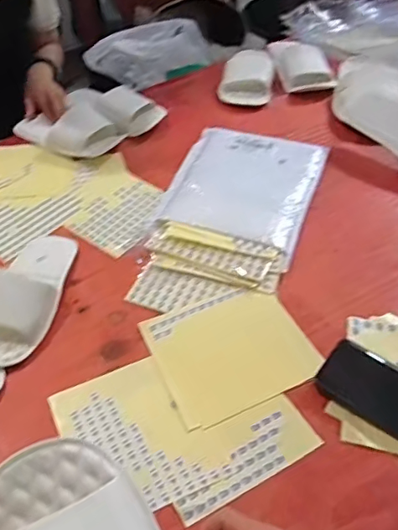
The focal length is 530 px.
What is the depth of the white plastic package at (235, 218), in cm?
83.7
